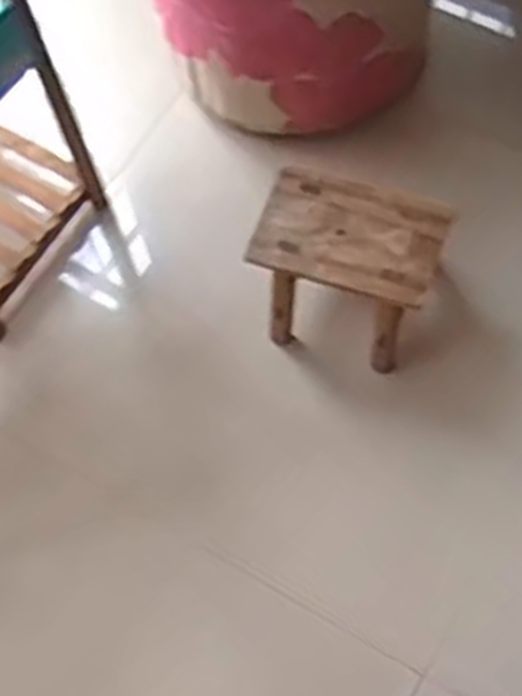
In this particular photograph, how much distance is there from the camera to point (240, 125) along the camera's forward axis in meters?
1.610

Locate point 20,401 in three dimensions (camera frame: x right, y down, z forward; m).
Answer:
(-0.351, 0.081, 1.510)

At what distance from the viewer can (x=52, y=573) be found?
143.8 centimetres

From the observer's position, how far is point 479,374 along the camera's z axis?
1.491 meters

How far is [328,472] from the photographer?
1.456m

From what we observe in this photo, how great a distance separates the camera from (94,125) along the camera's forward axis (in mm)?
2195

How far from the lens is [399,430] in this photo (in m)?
1.483

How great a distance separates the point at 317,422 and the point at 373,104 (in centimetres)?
50.2

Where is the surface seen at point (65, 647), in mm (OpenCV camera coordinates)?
(-275, 423, 1426)

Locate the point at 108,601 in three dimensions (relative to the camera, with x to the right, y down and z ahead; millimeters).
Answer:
(-218, 364, 1454)

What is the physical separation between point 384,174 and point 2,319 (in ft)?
2.121

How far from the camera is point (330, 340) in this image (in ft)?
4.967

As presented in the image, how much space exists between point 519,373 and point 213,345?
44.9 centimetres

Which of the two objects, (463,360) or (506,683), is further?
(463,360)

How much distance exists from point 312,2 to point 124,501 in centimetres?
71.9

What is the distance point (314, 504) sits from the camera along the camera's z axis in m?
1.433

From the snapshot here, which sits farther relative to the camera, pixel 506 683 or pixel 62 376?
pixel 62 376

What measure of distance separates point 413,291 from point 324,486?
314 millimetres

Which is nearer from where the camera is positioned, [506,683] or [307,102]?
[506,683]

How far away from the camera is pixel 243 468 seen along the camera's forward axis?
4.721 feet

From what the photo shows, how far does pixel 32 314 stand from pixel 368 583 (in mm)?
633
